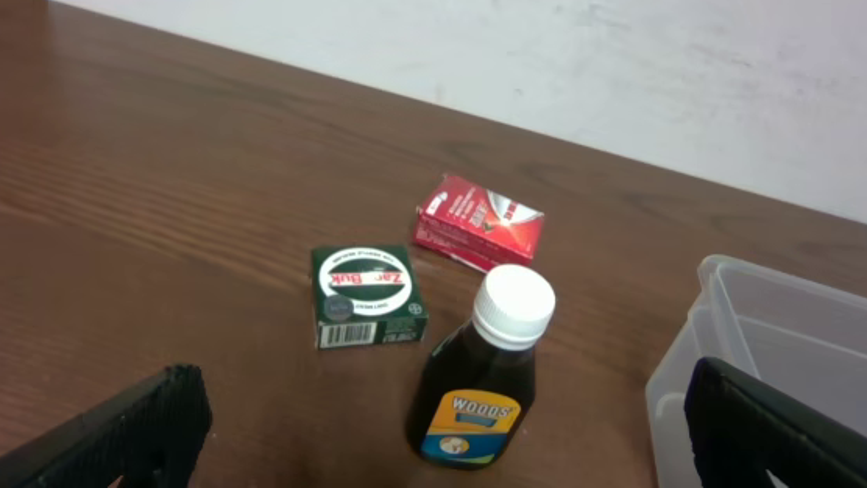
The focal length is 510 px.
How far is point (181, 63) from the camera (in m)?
0.550
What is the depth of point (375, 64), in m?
0.582
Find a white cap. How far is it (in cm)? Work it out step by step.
Location: (516, 300)
Edges: (496, 346), (530, 269)
Size in pixels = sqrt((530 - 496)^2 + (346 - 269)^2) = 84 px
Real size ≈ 3.4 cm
Distance from the camera = focal length * real size / size in pixels = 510 * 3.4 / 84 = 20.6 cm
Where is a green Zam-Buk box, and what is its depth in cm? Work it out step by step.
Location: (371, 311)
Edges: (315, 298), (419, 291)
Size in pixels = sqrt((419 - 315)^2 + (298 - 291)^2) = 104 px
Real size ≈ 6.1 cm
Distance from the camera = focal length * real size / size in pixels = 510 * 6.1 / 104 = 29.9 cm
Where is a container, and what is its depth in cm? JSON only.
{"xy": [825, 342], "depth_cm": 30.8}
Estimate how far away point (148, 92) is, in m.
0.482
